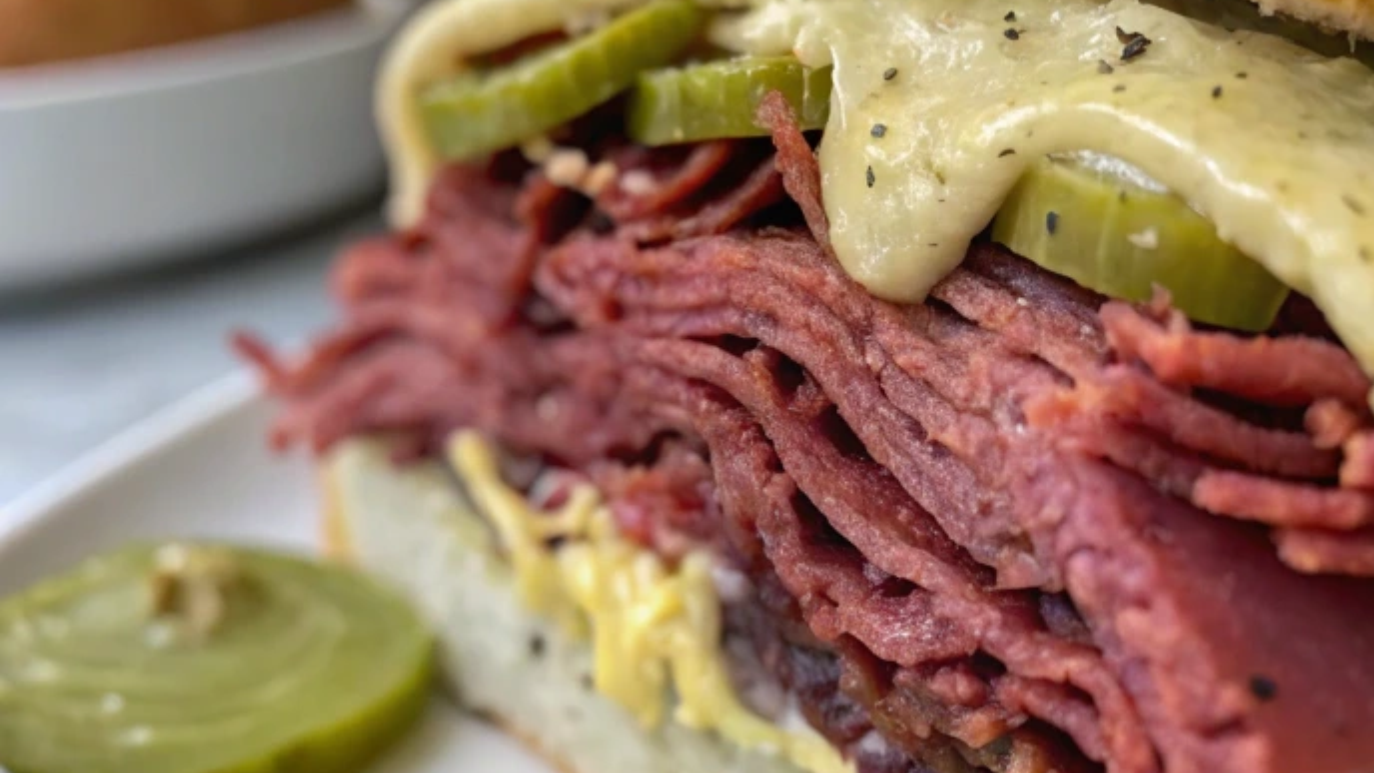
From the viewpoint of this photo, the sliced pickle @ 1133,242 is 0.234 m away.
